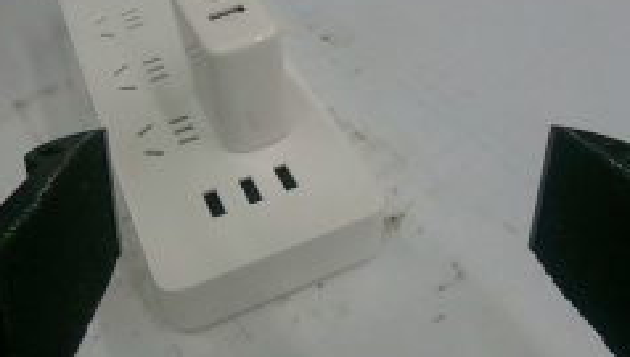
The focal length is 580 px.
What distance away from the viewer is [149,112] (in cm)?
23.5

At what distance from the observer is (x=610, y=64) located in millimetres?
301

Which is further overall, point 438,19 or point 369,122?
point 438,19

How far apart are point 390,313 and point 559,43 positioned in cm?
18.6

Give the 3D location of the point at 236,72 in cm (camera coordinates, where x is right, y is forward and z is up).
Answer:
(-2.6, 19.1, 3.5)

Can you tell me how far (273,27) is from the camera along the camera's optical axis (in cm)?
19.0

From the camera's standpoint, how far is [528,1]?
1.104 feet

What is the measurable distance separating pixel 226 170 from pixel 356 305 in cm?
6.9

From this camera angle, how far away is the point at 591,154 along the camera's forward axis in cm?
9.9

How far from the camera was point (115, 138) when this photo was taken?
226 millimetres

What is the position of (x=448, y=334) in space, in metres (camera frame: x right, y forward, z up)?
(0.047, 0.205, -0.055)

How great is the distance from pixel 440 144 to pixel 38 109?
19.6 centimetres

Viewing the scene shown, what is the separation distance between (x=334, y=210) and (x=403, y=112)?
0.304ft

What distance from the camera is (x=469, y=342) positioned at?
203mm

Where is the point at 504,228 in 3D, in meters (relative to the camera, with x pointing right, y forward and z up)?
(0.075, 0.235, -0.020)

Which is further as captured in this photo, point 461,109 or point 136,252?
point 461,109

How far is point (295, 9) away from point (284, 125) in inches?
5.33

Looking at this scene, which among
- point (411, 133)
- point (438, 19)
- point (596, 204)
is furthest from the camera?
point (438, 19)

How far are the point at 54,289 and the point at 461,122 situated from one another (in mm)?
221

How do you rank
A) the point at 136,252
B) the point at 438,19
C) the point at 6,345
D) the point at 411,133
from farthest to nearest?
the point at 438,19, the point at 411,133, the point at 136,252, the point at 6,345

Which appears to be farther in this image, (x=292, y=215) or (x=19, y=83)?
(x=19, y=83)

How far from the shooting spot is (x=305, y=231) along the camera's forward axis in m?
0.197

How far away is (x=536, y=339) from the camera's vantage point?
8.04 inches
